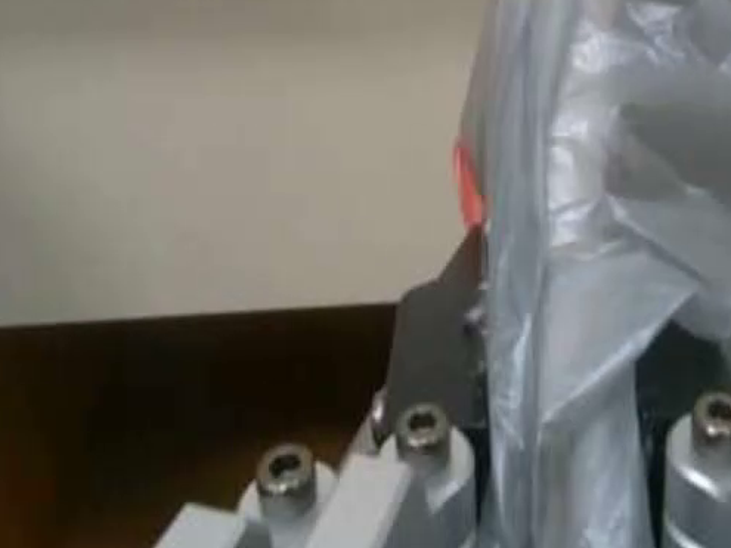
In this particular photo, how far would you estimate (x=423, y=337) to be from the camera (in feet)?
0.396

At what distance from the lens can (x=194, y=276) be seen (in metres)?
0.374

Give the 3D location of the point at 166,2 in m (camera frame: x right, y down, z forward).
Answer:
(-0.086, -0.090, 0.327)

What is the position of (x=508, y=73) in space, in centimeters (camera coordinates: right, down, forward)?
(2.7, -2.9, 13.3)

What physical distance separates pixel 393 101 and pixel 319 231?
0.063 m

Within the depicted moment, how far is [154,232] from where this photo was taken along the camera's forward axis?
14.41 inches

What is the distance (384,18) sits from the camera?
12.99 inches

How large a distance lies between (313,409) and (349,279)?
327 millimetres

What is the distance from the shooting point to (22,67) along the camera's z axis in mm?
337

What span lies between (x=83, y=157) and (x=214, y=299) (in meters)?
0.079

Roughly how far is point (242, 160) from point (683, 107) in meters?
0.257

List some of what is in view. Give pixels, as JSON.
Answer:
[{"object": "film", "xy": [690, 163]}]

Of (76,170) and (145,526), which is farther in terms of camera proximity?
(145,526)

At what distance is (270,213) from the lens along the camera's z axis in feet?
1.196

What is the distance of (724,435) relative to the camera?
0.292 ft

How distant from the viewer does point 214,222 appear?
36.5 centimetres

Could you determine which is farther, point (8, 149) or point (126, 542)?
point (126, 542)
